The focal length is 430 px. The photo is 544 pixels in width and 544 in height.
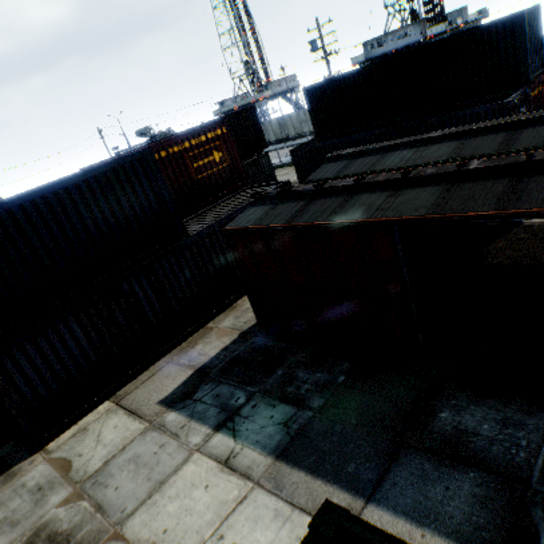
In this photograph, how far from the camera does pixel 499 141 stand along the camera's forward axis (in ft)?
32.8

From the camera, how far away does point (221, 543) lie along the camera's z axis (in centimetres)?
703

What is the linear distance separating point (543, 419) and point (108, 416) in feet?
33.5

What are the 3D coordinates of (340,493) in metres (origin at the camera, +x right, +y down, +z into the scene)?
(1.16, 3.76, 7.14)

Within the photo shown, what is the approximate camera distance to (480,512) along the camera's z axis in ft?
20.0

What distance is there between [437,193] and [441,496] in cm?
519

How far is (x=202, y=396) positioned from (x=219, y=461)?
2516 mm

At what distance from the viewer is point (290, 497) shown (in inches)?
291

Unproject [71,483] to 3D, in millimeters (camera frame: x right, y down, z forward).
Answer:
(-4535, 4804, 9643)

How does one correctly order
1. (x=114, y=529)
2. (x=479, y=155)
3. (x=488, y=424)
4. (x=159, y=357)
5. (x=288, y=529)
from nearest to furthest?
(x=288, y=529) < (x=488, y=424) < (x=114, y=529) < (x=479, y=155) < (x=159, y=357)

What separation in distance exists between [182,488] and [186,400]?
9.53ft

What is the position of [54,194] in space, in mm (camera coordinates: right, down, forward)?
(-5682, -2011, 11287)

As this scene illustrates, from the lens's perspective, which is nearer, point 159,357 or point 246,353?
point 246,353

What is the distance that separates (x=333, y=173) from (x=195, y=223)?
5.82 m

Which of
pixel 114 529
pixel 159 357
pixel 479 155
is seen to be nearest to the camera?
pixel 114 529

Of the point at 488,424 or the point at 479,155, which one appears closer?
the point at 488,424

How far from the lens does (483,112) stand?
18209 millimetres

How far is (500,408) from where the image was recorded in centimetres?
764

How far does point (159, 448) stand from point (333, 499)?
14.7 ft

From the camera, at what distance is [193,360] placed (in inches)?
508

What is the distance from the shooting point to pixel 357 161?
13.0 m

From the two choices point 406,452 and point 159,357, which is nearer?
point 406,452

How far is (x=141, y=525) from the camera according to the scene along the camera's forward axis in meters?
7.91
